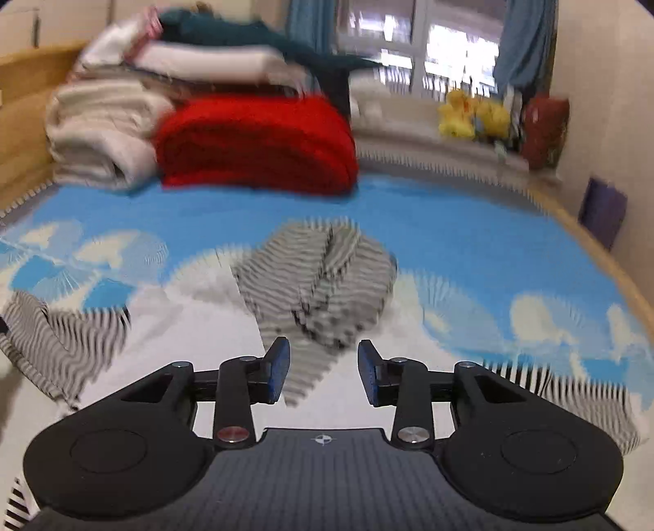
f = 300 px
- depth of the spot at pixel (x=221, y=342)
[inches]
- 15.0 in
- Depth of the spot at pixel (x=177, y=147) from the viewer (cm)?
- 71.2 cm
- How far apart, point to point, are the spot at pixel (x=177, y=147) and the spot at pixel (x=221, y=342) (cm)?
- 61.0 cm
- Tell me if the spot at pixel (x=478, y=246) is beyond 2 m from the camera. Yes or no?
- no
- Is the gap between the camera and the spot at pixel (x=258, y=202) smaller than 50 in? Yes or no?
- yes
